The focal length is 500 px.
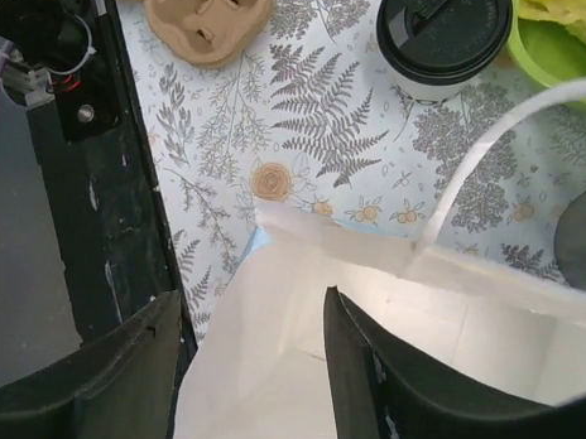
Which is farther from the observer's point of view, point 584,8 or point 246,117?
point 246,117

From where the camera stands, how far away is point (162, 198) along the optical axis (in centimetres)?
51.0

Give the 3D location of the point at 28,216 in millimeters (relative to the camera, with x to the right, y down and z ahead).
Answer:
(-297, -4, 536)

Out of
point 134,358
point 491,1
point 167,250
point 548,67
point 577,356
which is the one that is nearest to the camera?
point 134,358

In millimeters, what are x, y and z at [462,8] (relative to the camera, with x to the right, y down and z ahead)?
(114, -142, 347)

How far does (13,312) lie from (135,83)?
0.29 meters

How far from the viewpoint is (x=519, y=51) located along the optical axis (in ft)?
1.23

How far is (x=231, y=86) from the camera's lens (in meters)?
0.50

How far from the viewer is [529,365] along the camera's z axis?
0.43m

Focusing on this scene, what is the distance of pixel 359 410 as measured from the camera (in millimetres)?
98

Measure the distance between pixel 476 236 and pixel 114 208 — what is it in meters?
0.36

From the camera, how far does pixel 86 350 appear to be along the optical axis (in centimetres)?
9.5

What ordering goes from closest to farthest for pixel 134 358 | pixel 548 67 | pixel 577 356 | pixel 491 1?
1. pixel 134 358
2. pixel 491 1
3. pixel 577 356
4. pixel 548 67

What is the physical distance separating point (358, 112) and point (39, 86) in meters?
0.36

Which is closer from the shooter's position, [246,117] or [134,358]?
[134,358]

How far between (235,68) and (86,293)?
0.926 ft

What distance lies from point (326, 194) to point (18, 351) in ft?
1.25

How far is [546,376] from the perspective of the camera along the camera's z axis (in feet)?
1.40

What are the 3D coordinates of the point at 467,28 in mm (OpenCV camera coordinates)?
(117, -128, 345)

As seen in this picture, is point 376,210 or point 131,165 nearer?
point 376,210

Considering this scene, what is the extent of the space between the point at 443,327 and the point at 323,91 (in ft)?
0.80

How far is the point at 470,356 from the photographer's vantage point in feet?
1.43

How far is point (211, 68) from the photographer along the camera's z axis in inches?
19.92
